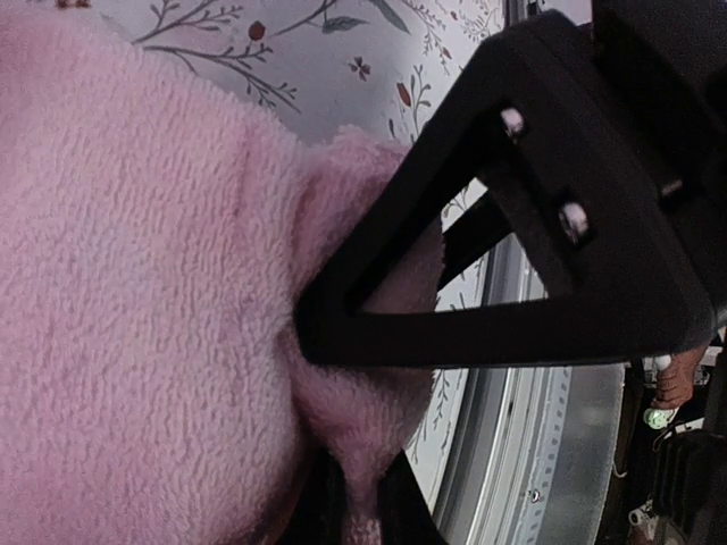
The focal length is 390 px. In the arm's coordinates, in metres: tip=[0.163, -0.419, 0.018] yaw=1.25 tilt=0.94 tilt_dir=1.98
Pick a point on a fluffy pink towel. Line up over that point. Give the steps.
Fluffy pink towel: pixel (170, 221)
Spot straight below the gripper: (323, 448)
Offset right in the image ~ -0.045 m
Offset up in the image ~ 0.060 m
Image right, in the arm's axes = (cos(yaw), sin(yaw)) = (cos(1.25), sin(1.25)) = (0.315, 0.949)
Image up, in the arm's axes = (-sin(yaw), cos(yaw)) = (-0.949, 0.315)
Move = offset right * image right + offset up * image up = -0.045 * (0.315, 0.949) + 0.060 * (-0.949, 0.315) = (-0.071, -0.024) m
Target = tip + move = (0.163, -0.419) + (-0.071, -0.024) = (0.092, -0.443) m
Distance to move = sqrt((-0.071)**2 + (-0.024)**2) = 0.075 m
Lined up before moving (within 0.02 m)? 0.075 >= 0.02, so no
